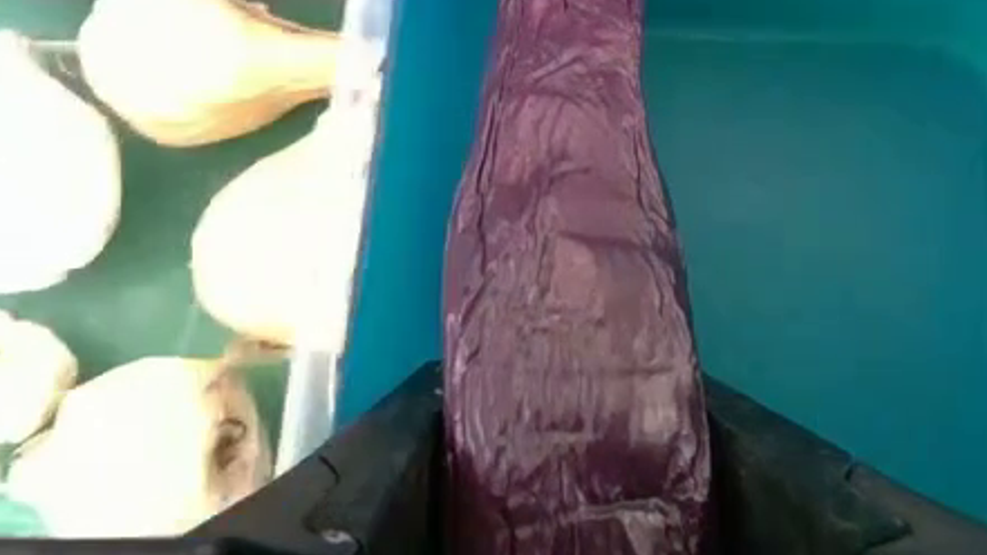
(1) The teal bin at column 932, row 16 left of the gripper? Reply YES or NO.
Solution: NO
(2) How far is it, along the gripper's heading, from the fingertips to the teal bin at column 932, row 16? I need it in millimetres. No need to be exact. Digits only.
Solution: 71
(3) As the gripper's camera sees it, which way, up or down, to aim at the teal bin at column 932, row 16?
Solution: up
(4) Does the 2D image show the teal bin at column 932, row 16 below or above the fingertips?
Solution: above
